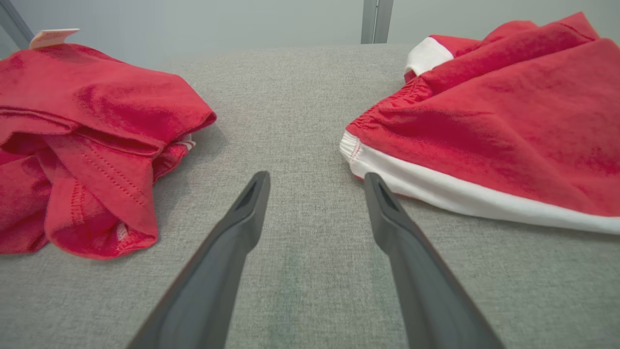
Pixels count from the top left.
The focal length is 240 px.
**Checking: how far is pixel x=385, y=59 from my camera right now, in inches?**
approximately 11.9 inches

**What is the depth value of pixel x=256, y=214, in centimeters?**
approximately 8.5 centimeters

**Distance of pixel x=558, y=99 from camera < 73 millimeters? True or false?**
false

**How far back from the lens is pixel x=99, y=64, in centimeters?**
approximately 18.3 centimeters

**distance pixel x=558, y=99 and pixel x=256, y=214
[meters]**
approximately 0.186 meters

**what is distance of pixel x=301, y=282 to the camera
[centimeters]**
approximately 12.8 centimeters

